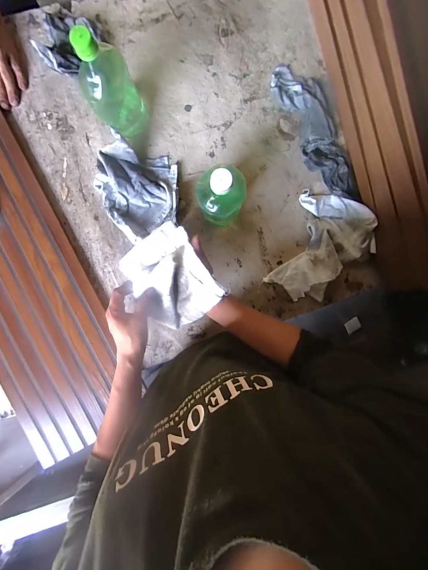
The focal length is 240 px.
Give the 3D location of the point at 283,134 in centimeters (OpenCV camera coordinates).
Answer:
(15.5, -33.6, 54.4)

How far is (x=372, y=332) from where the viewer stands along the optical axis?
1.417 meters

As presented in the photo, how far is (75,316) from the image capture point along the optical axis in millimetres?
488

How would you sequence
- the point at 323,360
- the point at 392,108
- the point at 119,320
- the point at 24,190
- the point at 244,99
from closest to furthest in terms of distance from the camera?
the point at 323,360 → the point at 119,320 → the point at 392,108 → the point at 24,190 → the point at 244,99

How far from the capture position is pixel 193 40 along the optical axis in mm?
533

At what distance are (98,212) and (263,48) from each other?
1.701 ft

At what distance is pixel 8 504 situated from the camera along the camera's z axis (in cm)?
101.8

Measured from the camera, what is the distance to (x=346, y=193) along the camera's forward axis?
1.729 feet

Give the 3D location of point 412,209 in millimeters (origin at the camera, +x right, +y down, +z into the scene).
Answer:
(340, -129, 421)

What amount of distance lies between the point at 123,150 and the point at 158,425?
48.5cm

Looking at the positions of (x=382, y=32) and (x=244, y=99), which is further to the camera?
(x=244, y=99)

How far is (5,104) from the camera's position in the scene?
0.490 metres

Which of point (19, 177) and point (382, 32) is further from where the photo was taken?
point (19, 177)

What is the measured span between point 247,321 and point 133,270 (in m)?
0.210

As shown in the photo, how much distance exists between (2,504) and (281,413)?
1478 mm

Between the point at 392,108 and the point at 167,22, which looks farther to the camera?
the point at 167,22

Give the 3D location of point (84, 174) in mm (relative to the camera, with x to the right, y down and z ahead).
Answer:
(-275, -235, 508)

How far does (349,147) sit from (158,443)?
647mm

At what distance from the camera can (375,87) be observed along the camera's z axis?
0.426 metres

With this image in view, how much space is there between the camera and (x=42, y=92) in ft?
1.663

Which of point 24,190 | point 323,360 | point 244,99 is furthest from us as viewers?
point 244,99

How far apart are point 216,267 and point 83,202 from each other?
1.023ft

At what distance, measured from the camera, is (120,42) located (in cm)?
51.6
